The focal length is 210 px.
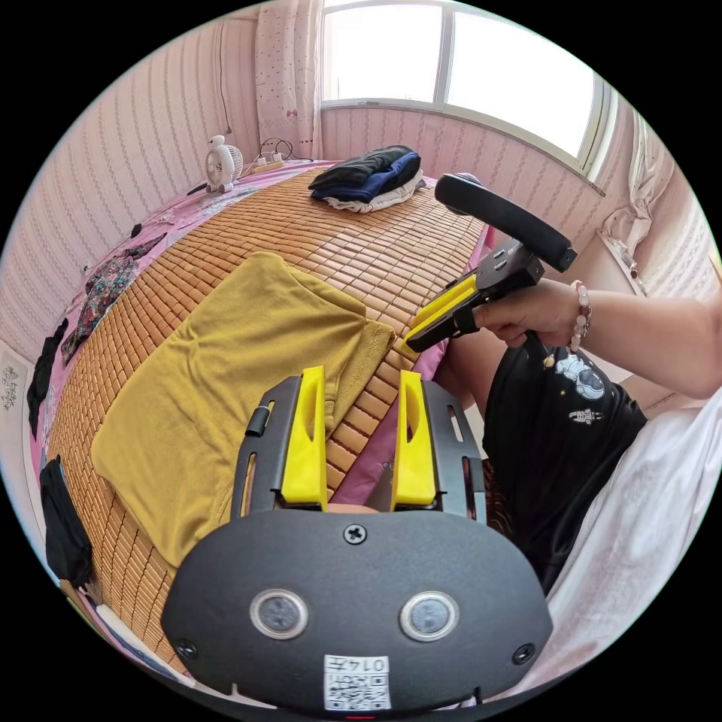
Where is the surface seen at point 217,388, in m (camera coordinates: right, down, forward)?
(-0.197, 0.028, 0.243)

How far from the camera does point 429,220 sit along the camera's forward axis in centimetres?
47.7

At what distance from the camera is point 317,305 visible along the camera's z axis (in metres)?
0.279

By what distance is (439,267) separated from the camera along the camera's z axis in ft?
1.254

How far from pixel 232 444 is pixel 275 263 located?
269 millimetres

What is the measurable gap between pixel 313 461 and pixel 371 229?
0.517 meters

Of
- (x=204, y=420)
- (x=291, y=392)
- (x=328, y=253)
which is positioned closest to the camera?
(x=291, y=392)

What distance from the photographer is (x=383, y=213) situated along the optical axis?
18.95 inches

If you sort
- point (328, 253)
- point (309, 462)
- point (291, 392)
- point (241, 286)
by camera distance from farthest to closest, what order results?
point (328, 253) → point (241, 286) → point (291, 392) → point (309, 462)

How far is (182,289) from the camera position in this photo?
356 millimetres

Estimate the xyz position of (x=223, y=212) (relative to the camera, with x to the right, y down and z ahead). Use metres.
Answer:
(-0.514, -0.563, 0.540)

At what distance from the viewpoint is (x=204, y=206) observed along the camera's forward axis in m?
0.603

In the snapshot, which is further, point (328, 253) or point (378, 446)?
point (328, 253)

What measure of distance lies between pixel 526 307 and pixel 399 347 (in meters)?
0.175

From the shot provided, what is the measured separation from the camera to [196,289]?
35.6cm

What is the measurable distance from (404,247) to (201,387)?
45.3 centimetres

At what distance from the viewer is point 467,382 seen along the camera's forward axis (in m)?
0.337

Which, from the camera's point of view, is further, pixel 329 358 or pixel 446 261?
pixel 446 261

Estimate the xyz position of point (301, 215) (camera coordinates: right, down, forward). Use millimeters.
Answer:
(-176, -420, 481)

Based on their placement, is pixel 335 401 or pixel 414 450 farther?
pixel 335 401

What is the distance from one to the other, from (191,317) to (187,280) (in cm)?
20.8

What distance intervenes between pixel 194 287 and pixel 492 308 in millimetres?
546

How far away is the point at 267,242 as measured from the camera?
417 millimetres
